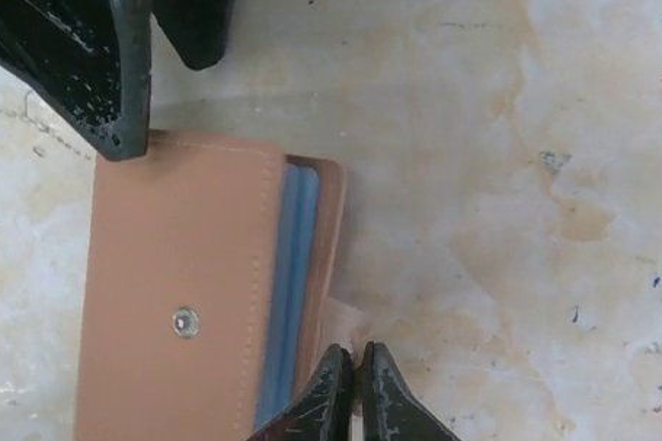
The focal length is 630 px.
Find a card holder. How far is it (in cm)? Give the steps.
Pixel: (182, 336)
Edges: (84, 296), (322, 317)
Apparent size = √((322 - 84)² + (317 - 296)²) = 239 px
Actual size ≈ 6.8 cm
Depth = focal length × actual size / apparent size = 630 × 6.8 / 239 = 17.9 cm
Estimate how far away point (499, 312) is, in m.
0.231
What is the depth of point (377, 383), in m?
0.116
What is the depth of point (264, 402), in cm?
18.0
